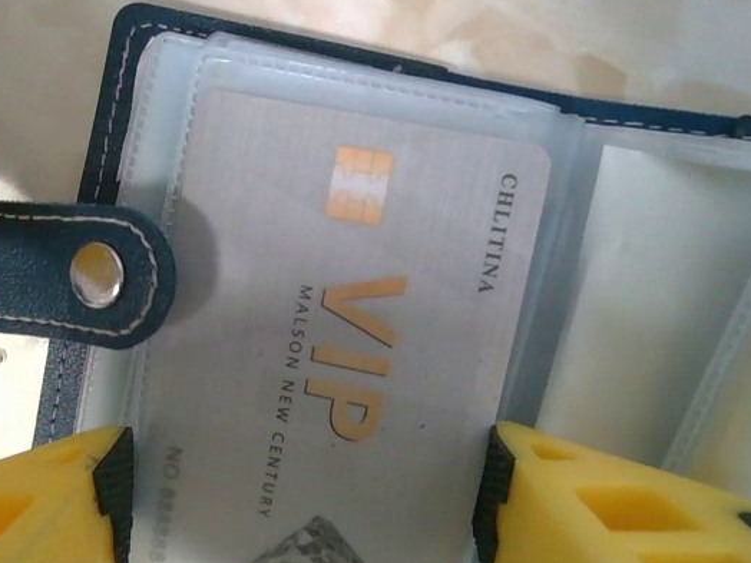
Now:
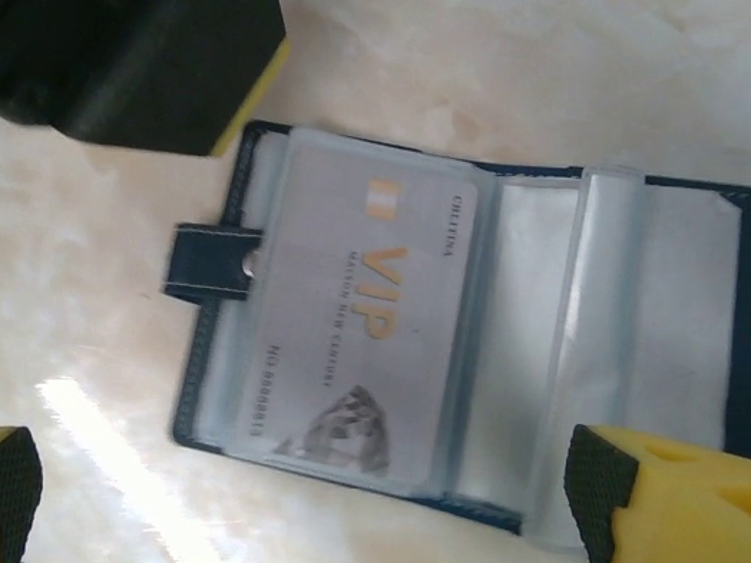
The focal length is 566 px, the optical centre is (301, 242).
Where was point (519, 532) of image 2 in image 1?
out of view
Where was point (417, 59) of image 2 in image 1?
out of view
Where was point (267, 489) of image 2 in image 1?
out of view
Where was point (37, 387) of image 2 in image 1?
out of view
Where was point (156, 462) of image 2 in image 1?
out of view
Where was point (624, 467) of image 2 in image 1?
on the gripper
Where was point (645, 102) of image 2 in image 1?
out of view
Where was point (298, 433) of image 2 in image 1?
out of view
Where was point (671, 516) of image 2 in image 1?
on the gripper
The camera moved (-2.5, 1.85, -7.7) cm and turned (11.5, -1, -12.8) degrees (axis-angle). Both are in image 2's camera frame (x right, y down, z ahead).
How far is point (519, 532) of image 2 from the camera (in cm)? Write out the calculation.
Match in image 1: out of view, so can't triangulate
Estimated depth ≈ 15.1 cm
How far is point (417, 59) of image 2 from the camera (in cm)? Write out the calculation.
Match in image 1: out of view, so can't triangulate
Estimated depth ≈ 18.6 cm
